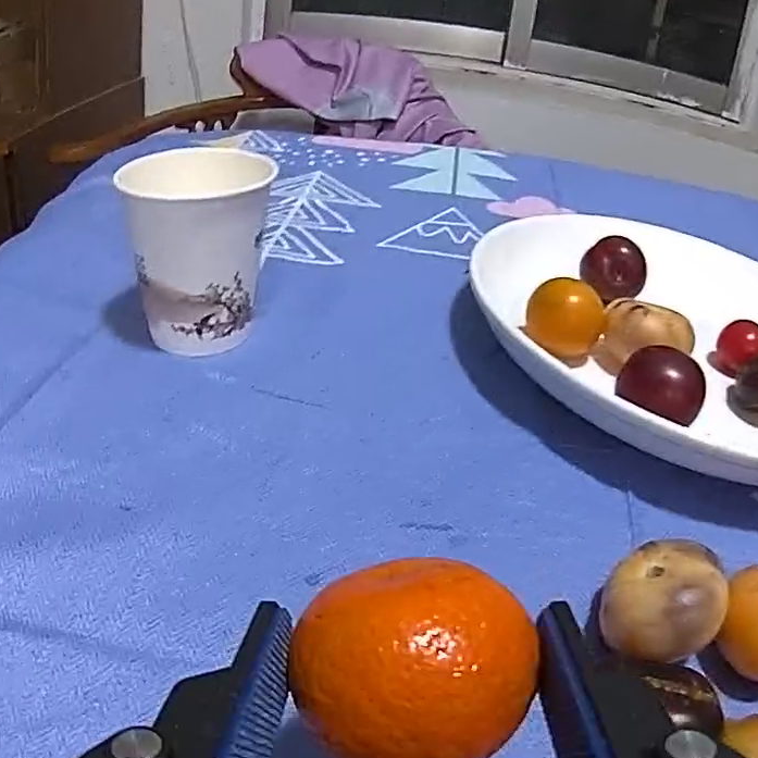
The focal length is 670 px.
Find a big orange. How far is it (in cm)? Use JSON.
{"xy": [411, 659], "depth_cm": 10.1}
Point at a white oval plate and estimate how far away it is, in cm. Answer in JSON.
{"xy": [701, 281], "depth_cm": 40.9}
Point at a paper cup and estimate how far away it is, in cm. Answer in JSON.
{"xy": [194, 202], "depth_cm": 24.5}
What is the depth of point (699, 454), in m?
0.239
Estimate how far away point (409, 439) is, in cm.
27.2
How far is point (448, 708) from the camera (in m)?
0.100
